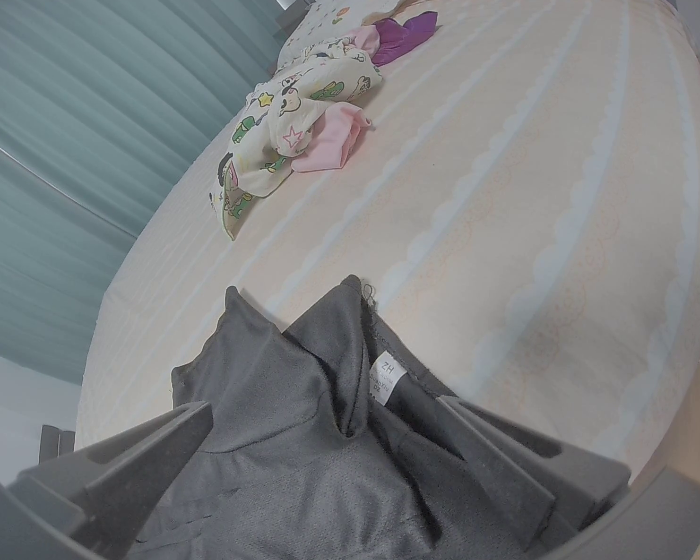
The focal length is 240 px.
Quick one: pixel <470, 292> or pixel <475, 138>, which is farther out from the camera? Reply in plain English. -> The farther one is pixel <475, 138>.
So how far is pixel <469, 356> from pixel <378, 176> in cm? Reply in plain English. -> It's about 17.1 centimeters.
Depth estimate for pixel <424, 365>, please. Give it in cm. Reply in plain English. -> About 13.1 centimeters from the camera.
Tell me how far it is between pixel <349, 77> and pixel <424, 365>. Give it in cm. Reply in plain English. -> Around 32.1 centimeters, point to point.
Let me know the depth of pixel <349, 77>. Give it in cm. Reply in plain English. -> Maybe 25.2 centimeters.
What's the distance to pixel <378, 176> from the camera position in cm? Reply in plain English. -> Pixel <378, 176> sits about 22.0 centimeters away.
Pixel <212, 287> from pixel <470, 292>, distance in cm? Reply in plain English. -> Somewhere around 28.4 centimeters.
